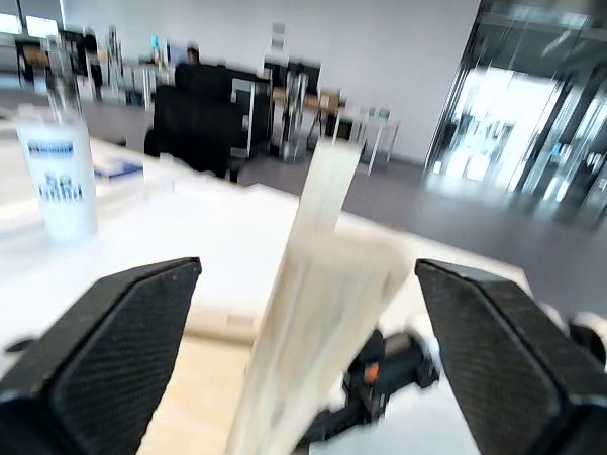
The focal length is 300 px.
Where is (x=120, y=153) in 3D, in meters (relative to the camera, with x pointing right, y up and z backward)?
(-0.513, 0.205, -0.876)

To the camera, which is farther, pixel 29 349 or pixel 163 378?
pixel 163 378

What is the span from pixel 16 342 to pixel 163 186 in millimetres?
504

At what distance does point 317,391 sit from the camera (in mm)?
122

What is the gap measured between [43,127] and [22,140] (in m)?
0.039

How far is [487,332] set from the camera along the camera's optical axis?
61 mm

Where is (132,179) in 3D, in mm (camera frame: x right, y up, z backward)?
(-411, 116, -748)

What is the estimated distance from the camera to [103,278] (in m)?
0.068

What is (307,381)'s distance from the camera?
0.120 metres

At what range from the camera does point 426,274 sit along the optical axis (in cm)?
9.0

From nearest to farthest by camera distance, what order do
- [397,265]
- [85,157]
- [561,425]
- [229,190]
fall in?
[561,425] → [397,265] → [85,157] → [229,190]

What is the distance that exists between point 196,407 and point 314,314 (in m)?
0.203

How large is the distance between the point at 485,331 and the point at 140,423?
0.245 ft

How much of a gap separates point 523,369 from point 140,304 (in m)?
0.074

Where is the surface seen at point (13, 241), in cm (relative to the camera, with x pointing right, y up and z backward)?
(-42.7, -2.1, -45.0)

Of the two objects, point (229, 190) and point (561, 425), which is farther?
point (229, 190)

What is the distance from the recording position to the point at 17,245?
442 millimetres

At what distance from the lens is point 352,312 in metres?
0.107

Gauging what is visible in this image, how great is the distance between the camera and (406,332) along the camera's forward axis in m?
0.280

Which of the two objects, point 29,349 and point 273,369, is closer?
point 29,349

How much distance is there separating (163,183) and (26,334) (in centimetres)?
51.1

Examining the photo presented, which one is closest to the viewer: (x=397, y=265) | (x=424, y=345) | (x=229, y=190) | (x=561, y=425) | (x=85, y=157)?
(x=561, y=425)

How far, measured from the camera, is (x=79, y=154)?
1.475 ft
